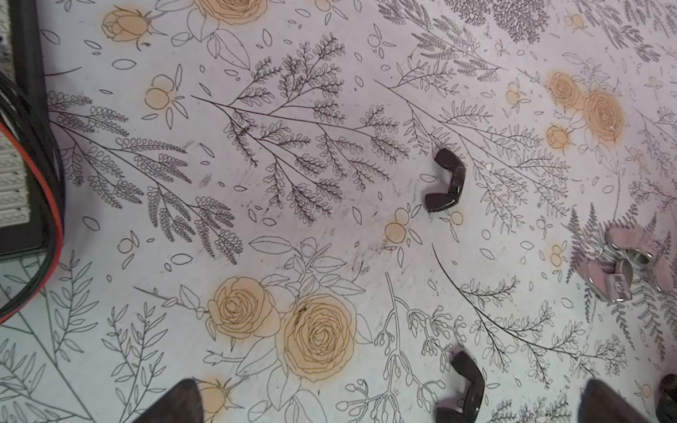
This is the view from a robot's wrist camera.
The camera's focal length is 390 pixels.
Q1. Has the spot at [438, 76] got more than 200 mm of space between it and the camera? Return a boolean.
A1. true

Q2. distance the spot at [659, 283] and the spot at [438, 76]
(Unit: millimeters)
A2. roughly 207 mm

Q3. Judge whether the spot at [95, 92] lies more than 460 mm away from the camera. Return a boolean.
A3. false

